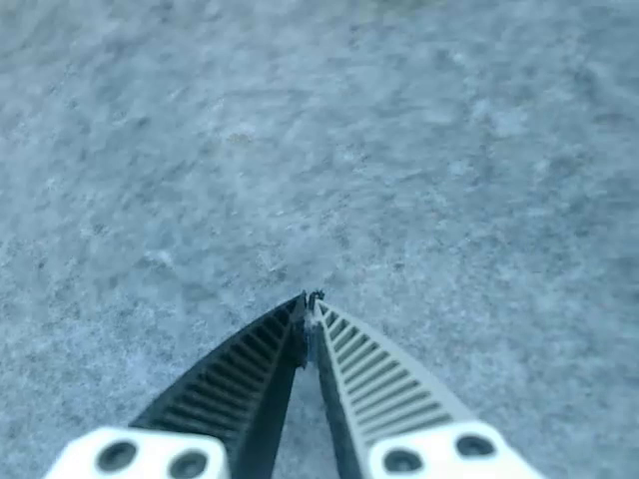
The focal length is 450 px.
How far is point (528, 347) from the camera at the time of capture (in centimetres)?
11.2

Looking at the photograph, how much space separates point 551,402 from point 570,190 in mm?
52

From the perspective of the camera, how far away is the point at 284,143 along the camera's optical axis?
12.9 centimetres

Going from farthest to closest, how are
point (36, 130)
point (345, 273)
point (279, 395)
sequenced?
point (36, 130), point (345, 273), point (279, 395)

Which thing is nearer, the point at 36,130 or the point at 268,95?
the point at 268,95

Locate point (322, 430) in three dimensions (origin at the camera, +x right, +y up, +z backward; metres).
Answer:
(0.001, -0.050, -0.120)

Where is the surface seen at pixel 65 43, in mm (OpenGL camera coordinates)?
(-87, 68, -156)

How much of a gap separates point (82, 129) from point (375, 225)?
103 mm

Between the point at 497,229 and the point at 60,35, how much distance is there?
157 millimetres

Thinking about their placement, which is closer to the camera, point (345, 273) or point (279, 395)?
point (279, 395)

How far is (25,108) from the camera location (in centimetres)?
15.8

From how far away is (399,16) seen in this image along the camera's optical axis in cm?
12.3

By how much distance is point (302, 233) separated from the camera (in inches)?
4.98

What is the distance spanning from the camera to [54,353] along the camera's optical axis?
0.476ft

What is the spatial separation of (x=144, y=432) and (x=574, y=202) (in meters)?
0.106

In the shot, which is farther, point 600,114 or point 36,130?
point 36,130

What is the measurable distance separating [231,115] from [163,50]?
0.110ft

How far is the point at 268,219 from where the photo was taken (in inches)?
5.09

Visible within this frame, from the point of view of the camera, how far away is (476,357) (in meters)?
0.115

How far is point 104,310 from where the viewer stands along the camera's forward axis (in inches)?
5.58

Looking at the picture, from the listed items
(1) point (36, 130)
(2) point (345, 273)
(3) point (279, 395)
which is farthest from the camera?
(1) point (36, 130)

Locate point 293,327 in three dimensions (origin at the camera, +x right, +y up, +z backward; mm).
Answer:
(-6, -22, -113)

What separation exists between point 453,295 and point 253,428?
0.200 feet
